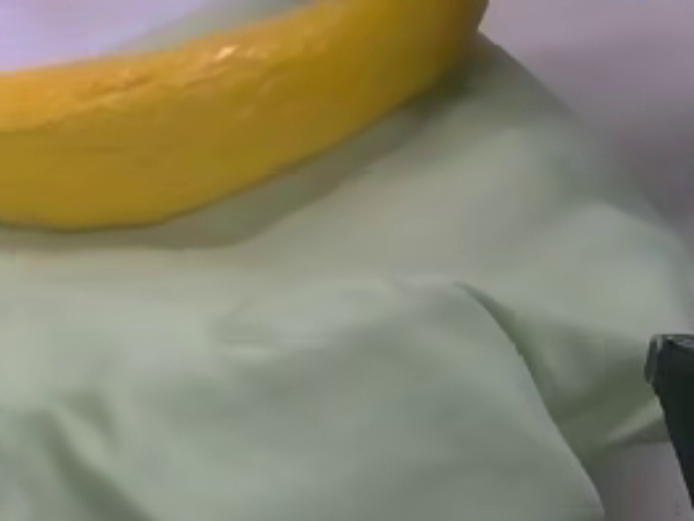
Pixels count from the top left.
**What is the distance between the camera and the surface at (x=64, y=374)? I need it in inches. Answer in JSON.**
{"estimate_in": 5.7}

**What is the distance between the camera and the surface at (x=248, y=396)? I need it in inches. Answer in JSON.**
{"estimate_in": 5.8}

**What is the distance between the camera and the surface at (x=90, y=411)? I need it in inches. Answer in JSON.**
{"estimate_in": 5.5}

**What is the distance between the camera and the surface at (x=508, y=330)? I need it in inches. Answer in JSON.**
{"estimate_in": 6.5}

